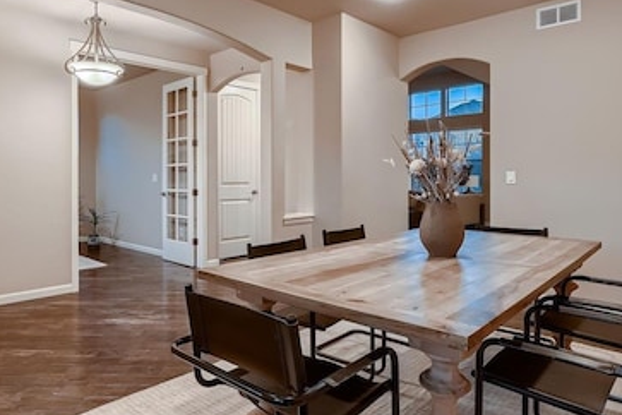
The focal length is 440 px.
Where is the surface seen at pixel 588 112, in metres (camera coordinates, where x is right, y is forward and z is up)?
(2.26, 3.85, 0.80)

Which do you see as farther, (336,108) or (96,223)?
(96,223)

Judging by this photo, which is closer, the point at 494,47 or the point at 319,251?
the point at 319,251

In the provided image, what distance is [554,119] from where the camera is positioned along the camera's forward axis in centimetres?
401

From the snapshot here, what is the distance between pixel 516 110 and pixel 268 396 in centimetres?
384

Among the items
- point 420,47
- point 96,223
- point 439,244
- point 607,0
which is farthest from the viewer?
point 96,223

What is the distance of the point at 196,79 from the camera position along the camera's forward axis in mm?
5288

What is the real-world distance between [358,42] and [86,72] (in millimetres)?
2528

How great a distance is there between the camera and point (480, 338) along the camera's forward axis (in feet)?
3.99

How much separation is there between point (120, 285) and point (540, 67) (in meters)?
4.52

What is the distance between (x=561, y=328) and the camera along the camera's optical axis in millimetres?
2240

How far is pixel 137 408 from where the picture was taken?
2.14 metres

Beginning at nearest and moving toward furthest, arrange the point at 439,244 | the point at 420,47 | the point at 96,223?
the point at 439,244 < the point at 420,47 < the point at 96,223

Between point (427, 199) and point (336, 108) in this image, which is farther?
point (336, 108)

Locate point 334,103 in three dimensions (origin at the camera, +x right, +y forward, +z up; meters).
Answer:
(0.20, 4.10, 0.98)

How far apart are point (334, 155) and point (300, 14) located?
1.36 metres

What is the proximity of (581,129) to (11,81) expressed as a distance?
16.3ft

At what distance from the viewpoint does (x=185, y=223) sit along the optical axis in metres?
5.65

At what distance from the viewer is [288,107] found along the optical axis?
454 centimetres

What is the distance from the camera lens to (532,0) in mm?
3908

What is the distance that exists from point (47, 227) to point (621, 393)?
439 centimetres

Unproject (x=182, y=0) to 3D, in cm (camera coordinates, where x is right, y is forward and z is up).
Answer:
(-96, 309, 154)

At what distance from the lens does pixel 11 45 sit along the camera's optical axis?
3611 millimetres
